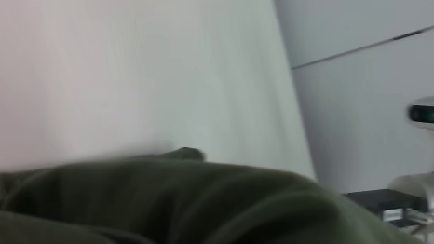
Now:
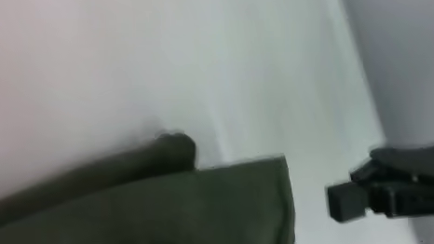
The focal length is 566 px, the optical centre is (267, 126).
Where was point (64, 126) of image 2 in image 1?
[122, 125]
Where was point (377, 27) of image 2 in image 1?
[316, 115]
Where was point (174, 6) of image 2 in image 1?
[187, 64]
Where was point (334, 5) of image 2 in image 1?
[286, 91]
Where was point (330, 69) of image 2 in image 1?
[280, 138]
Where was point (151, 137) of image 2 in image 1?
[168, 149]
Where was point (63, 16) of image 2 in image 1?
[127, 53]
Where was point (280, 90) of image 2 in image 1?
[247, 143]
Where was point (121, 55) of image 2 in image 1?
[155, 88]
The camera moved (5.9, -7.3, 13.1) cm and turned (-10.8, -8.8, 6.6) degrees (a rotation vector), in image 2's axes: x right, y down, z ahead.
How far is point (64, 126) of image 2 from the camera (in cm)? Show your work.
Match in image 1: (122, 125)
Lens distortion: small
With the camera's turn undone = (122, 125) rotated by (10.8, 8.8, -6.6) degrees = (205, 30)
Shift in x = 205 − 64 = 141 px
Pixels from centre = 205 − 267 = -62 px
Depth = (focal length × move right − pixels from centre × move ahead) ÷ shift = (566 × 5.9 − (-62) × 13.1) ÷ 141 = (3339.4 − (-812.2)) ÷ 141 = 4151.6 ÷ 141 = 29.4 cm
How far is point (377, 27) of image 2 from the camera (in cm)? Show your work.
Match in image 1: (316, 115)
Lens distortion: small
With the camera's turn undone = (316, 115) rotated by (10.8, 8.8, -6.6) degrees = (400, -6)
Shift in y = -6 − 27 = -33 px
Pixels from centre = -6 − 126 = -132 px
Depth = (focal length × move down − pixels from centre × move ahead) ÷ shift = (566 × (-7.3) − (-132) × 13.1) ÷ (-33) = (-4131.8 − (-1729.2)) ÷ (-33) = -2402.6 ÷ (-33) = 72.8 cm
